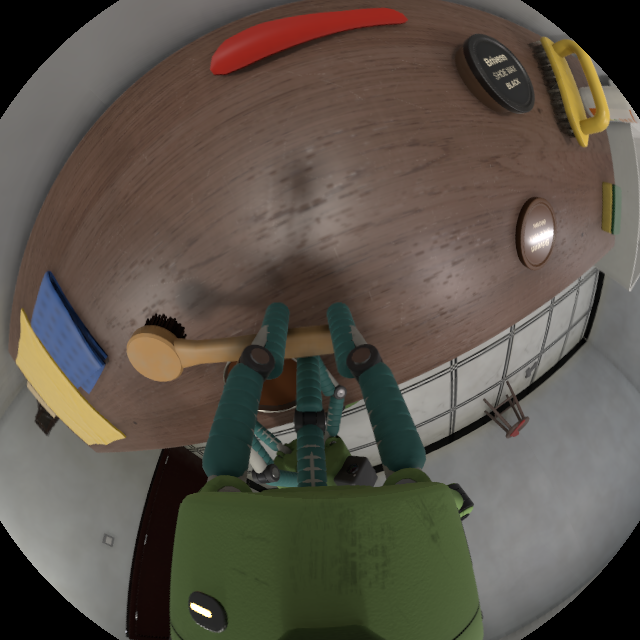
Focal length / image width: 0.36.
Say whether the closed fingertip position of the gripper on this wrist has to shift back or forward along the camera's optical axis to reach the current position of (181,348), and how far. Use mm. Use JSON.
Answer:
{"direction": "back", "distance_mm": 20}

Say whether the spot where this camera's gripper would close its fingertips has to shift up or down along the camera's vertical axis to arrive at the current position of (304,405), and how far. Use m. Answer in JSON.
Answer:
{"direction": "down", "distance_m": 0.033}

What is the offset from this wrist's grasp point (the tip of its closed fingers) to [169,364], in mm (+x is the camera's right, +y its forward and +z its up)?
(-82, -18, -16)

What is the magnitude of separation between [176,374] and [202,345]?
29 mm

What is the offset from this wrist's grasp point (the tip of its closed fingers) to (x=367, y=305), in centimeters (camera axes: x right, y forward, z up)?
(4.9, 6.8, 2.3)

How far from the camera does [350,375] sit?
3.83 inches

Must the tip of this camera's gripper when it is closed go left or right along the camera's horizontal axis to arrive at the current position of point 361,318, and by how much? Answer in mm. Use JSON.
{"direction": "right", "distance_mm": 44}

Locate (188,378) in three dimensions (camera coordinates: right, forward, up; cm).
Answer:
(-15.0, 22.5, -6.7)

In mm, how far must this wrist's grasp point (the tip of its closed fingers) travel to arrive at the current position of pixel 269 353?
42

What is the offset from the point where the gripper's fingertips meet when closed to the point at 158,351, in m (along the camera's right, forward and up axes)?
(-0.084, -0.024, -0.008)

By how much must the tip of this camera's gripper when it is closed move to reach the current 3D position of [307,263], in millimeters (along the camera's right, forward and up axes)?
(-3, 45, 54)

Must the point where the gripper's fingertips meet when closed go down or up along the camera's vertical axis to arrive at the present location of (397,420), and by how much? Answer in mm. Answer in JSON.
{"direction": "down", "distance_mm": 21}

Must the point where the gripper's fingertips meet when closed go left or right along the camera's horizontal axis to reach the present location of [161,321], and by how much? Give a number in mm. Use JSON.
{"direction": "left", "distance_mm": 91}

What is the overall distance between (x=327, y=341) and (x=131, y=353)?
0.119m

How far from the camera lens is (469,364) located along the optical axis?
4.724ft

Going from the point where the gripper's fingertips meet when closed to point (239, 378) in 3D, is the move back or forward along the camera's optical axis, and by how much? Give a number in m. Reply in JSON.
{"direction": "back", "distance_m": 0.055}

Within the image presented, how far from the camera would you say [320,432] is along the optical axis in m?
0.106

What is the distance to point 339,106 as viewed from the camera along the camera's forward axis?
114 millimetres

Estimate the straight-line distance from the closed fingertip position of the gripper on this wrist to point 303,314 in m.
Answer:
0.069
